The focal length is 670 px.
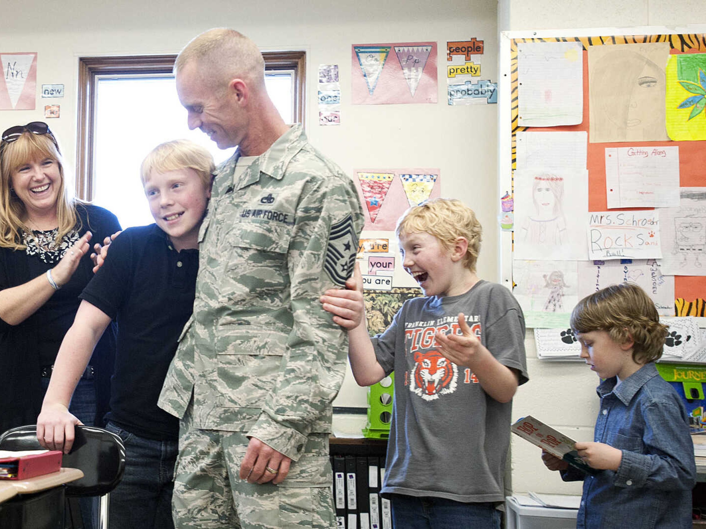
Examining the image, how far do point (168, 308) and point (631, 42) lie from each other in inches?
86.3

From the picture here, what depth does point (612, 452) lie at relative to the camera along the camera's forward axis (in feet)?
5.36

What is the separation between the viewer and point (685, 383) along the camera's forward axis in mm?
2615

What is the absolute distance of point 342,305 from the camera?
1.29m

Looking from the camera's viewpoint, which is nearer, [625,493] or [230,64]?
[230,64]

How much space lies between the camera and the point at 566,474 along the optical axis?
1.87m

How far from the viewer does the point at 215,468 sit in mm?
1300

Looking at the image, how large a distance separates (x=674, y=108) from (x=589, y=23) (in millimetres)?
482

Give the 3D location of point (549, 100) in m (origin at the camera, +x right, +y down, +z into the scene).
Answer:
(0.79, -0.66, 2.73)

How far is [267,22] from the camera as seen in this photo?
323 cm

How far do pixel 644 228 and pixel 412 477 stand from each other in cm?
158

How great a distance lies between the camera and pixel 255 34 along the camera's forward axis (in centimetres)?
324

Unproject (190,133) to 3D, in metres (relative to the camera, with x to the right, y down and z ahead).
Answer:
(-0.83, -0.67, 3.40)

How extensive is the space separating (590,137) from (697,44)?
564 millimetres

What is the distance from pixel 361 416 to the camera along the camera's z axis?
118 inches

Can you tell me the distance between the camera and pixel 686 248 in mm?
2652

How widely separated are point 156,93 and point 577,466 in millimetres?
2723

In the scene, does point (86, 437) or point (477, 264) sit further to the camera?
point (477, 264)

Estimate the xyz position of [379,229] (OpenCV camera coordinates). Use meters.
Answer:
(0.12, -0.16, 3.12)

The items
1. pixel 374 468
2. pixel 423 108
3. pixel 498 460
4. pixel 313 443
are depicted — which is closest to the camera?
pixel 313 443

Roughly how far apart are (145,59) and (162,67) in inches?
3.6

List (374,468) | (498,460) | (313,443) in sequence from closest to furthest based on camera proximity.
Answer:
(313,443), (498,460), (374,468)
